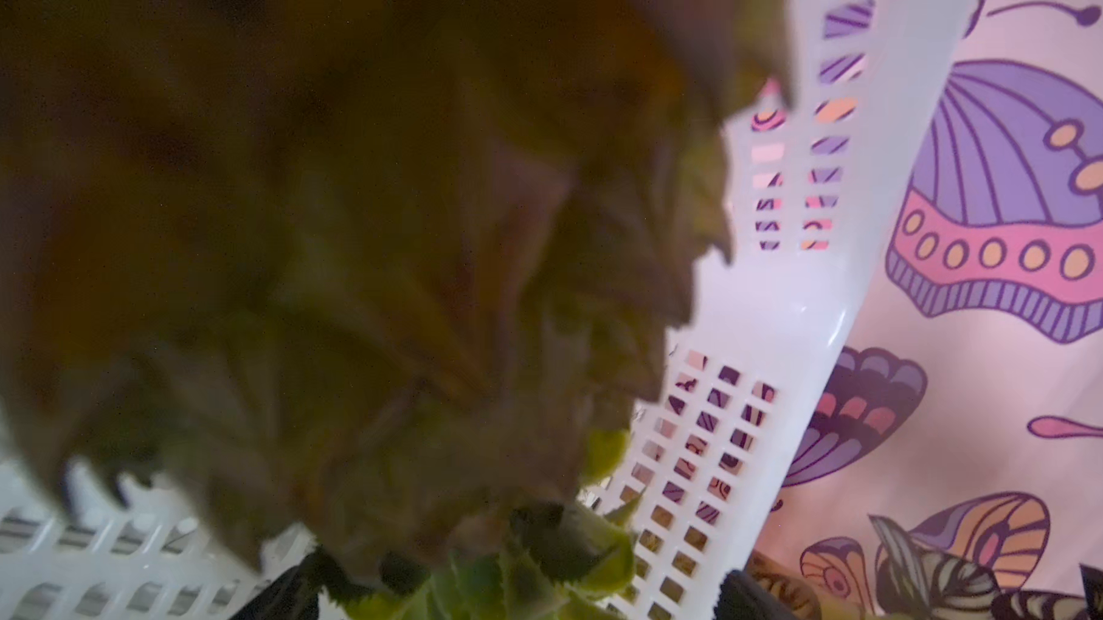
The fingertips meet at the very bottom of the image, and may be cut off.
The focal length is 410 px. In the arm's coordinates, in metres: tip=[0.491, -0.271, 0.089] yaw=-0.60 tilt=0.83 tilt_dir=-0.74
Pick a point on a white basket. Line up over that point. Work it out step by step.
White basket: pixel (82, 606)
Spot straight below the gripper: (519, 588)
Offset right in the picture: about -0.071 m
Offset up in the picture: about -0.005 m
Picture right, in the arm's axes = (cos(yaw), sin(yaw)) = (cos(-0.60), sin(-0.60)) = (0.825, -0.565)
Picture up, in the arm's axes = (-sin(yaw), cos(yaw)) = (0.565, 0.825)
Move = offset right * picture right + offset up * picture up = -0.071 * (0.825, -0.565) + (-0.005) * (0.565, 0.825) = (-0.061, 0.036) m
Target = tip + move = (0.491, -0.271) + (-0.061, 0.036) = (0.430, -0.235) m
Length of the move = sqrt((-0.061)^2 + 0.036^2) = 0.071 m
Lined up before moving (within 0.02 m)? 0.071 >= 0.02, so no
